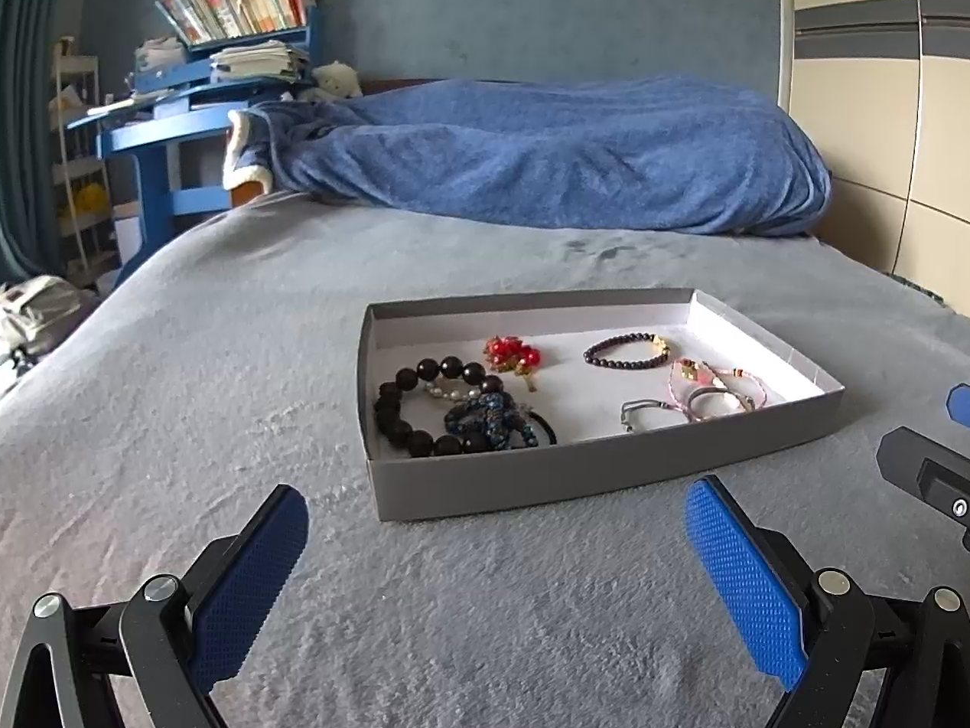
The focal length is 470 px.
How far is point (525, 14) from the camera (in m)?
1.431
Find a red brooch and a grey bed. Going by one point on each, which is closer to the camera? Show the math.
Red brooch: pixel (512, 355), depth ~ 34.0 cm
Grey bed: pixel (193, 386), depth ~ 28.5 cm
Compare the depths: 28.5 < 34.0
Closer to the camera: grey bed
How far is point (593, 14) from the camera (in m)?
1.443
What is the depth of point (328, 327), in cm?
39.2
